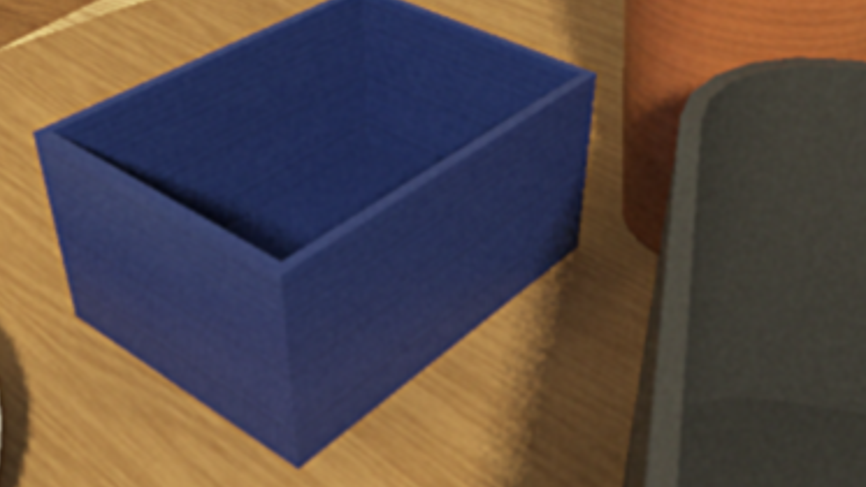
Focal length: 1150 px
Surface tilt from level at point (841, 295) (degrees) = 90°
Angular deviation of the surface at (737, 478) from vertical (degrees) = 90°
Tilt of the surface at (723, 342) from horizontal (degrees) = 90°
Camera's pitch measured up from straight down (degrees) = 53°
